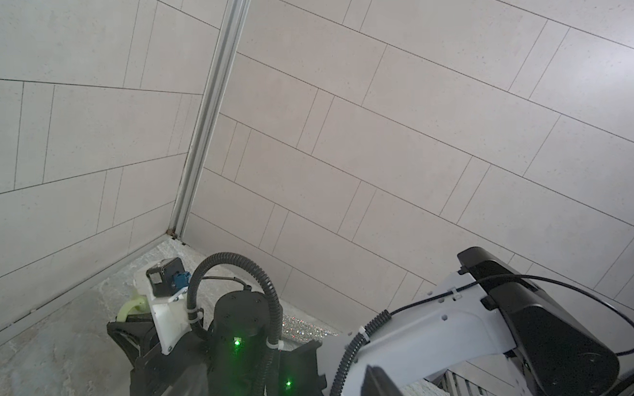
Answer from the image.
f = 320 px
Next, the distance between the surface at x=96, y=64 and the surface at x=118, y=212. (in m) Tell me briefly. The real-world distance between the surface at x=96, y=64 and the surface at x=118, y=212 is approximately 0.268 m.
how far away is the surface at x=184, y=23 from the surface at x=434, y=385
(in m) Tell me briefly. Measured in 3D, the distance from the surface at x=434, y=385 to the surface at x=184, y=23 is 0.813 m.
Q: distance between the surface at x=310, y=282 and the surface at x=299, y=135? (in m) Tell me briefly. The distance from the surface at x=310, y=282 to the surface at x=299, y=135 is 0.328 m.
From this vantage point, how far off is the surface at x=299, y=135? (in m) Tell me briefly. The camera sees the surface at x=299, y=135 at a depth of 0.706 m.
